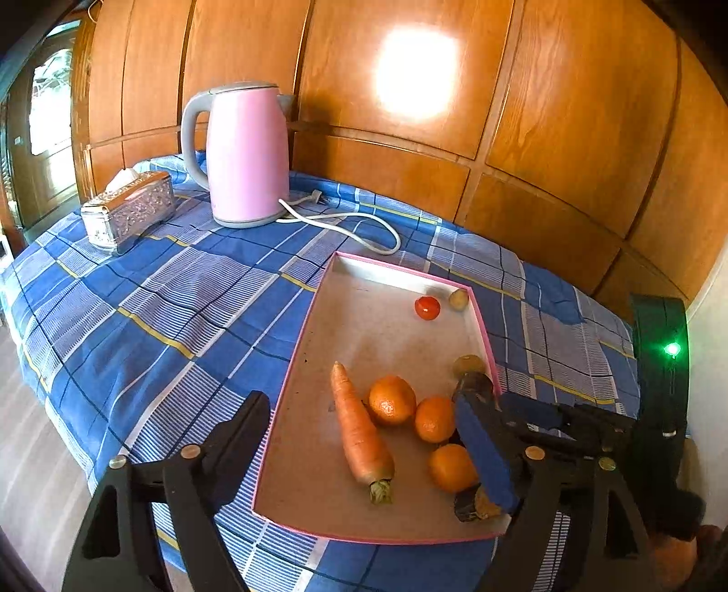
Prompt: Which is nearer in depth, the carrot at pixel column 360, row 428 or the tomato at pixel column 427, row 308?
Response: The carrot

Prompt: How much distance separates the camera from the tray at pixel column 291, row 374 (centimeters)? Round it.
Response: 21 cm

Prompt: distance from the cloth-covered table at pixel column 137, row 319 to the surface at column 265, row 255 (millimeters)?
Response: 195 mm

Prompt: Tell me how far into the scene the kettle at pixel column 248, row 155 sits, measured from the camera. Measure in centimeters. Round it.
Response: 35 cm

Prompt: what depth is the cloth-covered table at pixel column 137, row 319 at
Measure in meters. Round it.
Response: 0.25 m

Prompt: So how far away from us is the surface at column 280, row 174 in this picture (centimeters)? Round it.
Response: 41 cm

